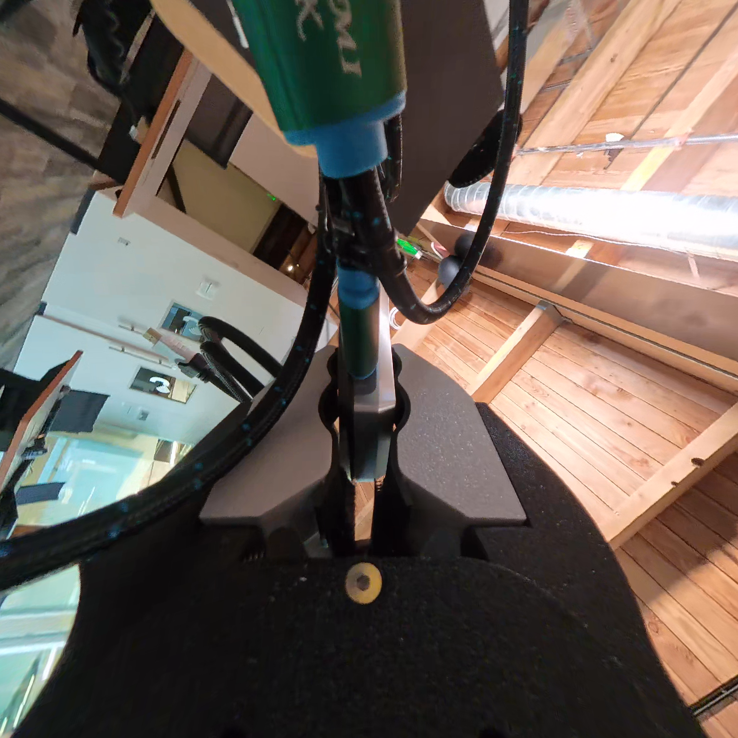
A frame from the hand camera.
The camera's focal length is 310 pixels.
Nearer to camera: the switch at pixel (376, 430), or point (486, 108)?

the switch at pixel (376, 430)

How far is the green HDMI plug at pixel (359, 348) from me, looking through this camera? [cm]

9.1 centimeters

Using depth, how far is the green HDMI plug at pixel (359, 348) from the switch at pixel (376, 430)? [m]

0.027 meters

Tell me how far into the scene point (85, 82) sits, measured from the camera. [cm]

233.3 centimeters

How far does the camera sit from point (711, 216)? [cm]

139.6 centimeters

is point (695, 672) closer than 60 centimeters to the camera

no

